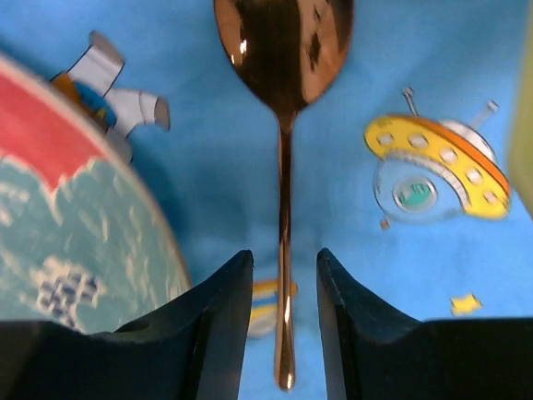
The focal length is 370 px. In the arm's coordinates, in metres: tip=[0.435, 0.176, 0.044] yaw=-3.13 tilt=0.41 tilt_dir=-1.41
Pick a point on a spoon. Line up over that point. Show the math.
Spoon: pixel (283, 33)
Where the gripper would land: (285, 248)
Gap right in the image ~ 0.003 m
Gap up in the image ~ 0.083 m
Image right, in the arm's axes = (cos(yaw), sin(yaw)) = (cos(-3.13), sin(-3.13)) = (-1.000, -0.012)
Image up, in the arm's axes = (-sin(yaw), cos(yaw)) = (0.012, -1.000)
Move = gap right * image right + gap up * image up = 0.003 * (-1.000, -0.012) + 0.083 * (0.012, -1.000) = (-0.002, -0.083) m
Goal = tip + move = (0.435, 0.176) + (-0.002, -0.083) = (0.433, 0.093) m
Distance to move = sqrt((-0.002)**2 + (-0.083)**2) = 0.083 m
Already lined up (within 0.02 m)? 0.083 >= 0.02, so no
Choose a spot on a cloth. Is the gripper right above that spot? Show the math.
Cloth: pixel (447, 42)
Where the gripper would land: (285, 248)
Gap right in the image ~ 0.053 m
Gap up in the image ~ 0.079 m
Image right, in the arm's axes = (cos(yaw), sin(yaw)) = (cos(-3.13), sin(-3.13)) = (-1.000, -0.012)
Image up, in the arm's axes = (-sin(yaw), cos(yaw)) = (0.012, -1.000)
Move = gap right * image right + gap up * image up = 0.053 * (-1.000, -0.012) + 0.079 * (0.012, -1.000) = (-0.052, -0.080) m
Goal = tip + move = (0.435, 0.176) + (-0.052, -0.080) = (0.383, 0.096) m
Distance to move = sqrt((-0.052)**2 + (-0.080)**2) = 0.095 m
Lined up (within 0.02 m)? 0.095 >= 0.02, so no
